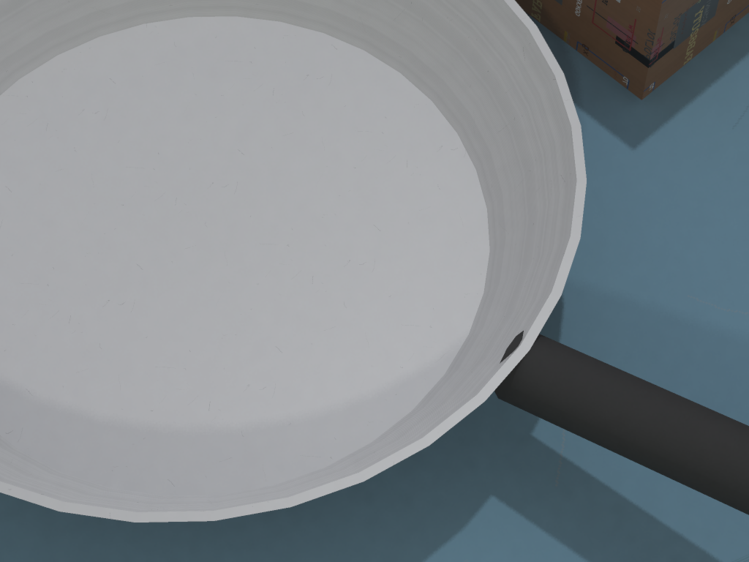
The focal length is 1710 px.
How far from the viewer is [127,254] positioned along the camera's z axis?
550 millimetres

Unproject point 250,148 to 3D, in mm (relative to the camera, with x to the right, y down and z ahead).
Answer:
(-42, -44, 573)

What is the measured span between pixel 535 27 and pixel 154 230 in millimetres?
139

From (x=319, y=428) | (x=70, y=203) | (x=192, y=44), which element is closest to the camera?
(x=319, y=428)

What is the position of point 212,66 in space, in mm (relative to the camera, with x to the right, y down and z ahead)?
(-56, -74, 592)

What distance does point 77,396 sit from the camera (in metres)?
0.523

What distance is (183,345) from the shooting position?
0.532m

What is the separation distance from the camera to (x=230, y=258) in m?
0.549

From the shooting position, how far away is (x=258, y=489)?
1.646 feet

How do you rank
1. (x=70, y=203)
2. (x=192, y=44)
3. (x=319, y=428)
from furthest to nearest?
(x=192, y=44), (x=70, y=203), (x=319, y=428)

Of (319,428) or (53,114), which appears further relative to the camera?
(53,114)

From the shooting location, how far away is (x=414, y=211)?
1.834 ft

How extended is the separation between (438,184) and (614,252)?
0.204 feet

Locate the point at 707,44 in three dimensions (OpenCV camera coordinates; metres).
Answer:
(0.117, -0.083, 0.599)

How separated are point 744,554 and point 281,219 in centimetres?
18.0

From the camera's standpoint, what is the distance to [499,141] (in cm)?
55.8

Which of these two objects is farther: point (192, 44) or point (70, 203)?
point (192, 44)

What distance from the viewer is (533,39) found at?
54.5 centimetres

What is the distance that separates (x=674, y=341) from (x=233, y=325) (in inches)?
5.46

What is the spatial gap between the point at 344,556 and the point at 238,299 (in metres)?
0.092

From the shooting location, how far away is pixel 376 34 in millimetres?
591

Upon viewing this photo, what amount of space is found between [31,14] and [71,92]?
0.030 metres
